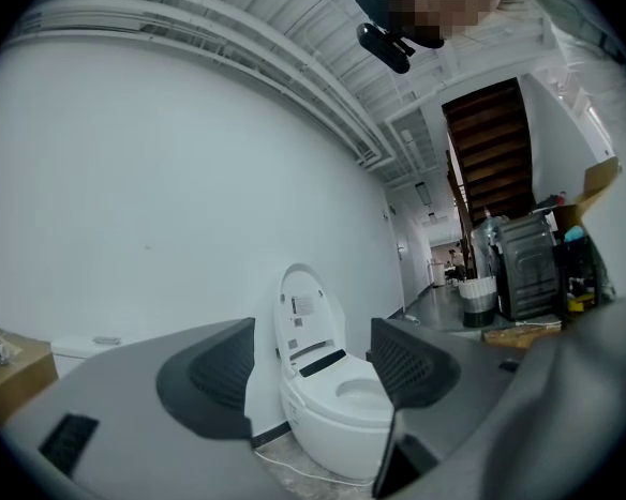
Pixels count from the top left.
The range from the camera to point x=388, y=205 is 2.65 metres.
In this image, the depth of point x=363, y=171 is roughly 2.21 metres.
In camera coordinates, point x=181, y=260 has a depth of 0.55 metres.
